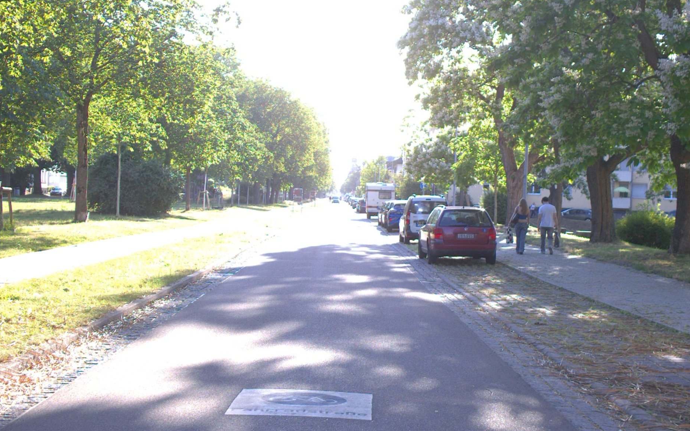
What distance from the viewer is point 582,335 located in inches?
604

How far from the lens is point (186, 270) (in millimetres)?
24416

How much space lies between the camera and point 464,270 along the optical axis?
97.2 feet

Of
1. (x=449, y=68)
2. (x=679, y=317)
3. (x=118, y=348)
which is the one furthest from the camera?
(x=449, y=68)

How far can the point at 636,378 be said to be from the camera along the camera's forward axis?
1170 centimetres

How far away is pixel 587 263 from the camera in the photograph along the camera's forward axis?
32.0 metres

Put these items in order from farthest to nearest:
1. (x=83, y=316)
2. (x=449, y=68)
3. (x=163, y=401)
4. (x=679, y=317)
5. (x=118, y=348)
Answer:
(x=449, y=68), (x=679, y=317), (x=83, y=316), (x=118, y=348), (x=163, y=401)

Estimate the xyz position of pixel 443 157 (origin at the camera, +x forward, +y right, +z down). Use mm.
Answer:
(79585, 6150, -3598)

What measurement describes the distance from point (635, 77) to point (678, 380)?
2375cm

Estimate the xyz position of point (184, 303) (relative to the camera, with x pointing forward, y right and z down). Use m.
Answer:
(18.26, -2.31, 1.25)

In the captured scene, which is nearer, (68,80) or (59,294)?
(59,294)

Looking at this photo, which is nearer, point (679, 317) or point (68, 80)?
point (679, 317)

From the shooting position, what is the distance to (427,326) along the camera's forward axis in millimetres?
16037

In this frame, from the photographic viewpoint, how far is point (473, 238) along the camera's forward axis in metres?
31.3

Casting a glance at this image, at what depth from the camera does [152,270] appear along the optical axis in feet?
76.0

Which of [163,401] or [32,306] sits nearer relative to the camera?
[163,401]

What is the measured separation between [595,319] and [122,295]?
6639 mm

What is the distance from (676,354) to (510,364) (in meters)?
2.20

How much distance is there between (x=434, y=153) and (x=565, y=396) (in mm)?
69487

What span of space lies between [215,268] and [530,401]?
1675 cm

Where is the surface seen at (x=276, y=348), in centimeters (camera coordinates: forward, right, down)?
(1266, -69, 132)

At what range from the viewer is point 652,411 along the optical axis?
9.69 meters

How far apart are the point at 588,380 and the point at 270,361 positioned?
2891mm
